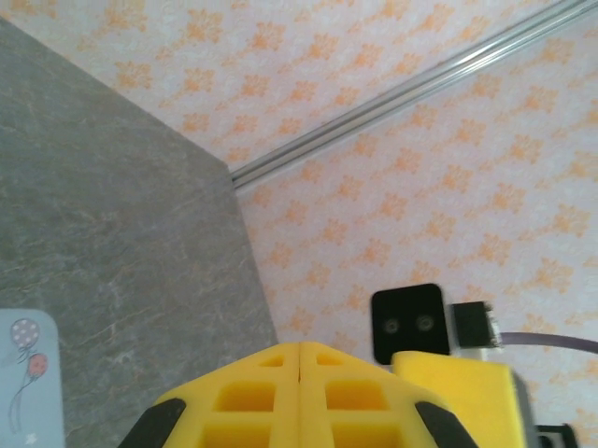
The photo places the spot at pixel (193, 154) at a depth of 0.668 m.
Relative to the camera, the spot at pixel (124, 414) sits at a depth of 0.328 m.
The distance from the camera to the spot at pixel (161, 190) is 0.525 m.
